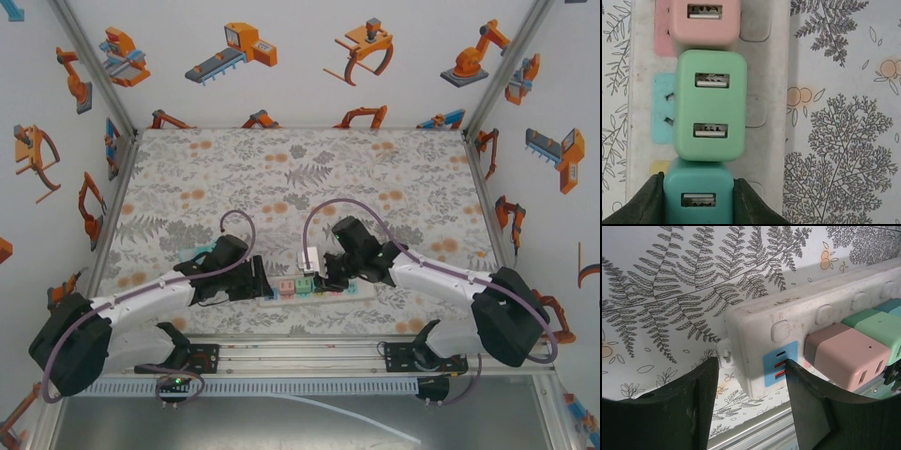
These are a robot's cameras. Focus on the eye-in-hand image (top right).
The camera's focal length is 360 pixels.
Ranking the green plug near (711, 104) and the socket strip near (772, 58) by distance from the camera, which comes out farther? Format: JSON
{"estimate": "socket strip"}
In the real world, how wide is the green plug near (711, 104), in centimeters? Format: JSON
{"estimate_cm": 2.6}
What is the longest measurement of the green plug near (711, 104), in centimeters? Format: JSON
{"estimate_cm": 3.9}
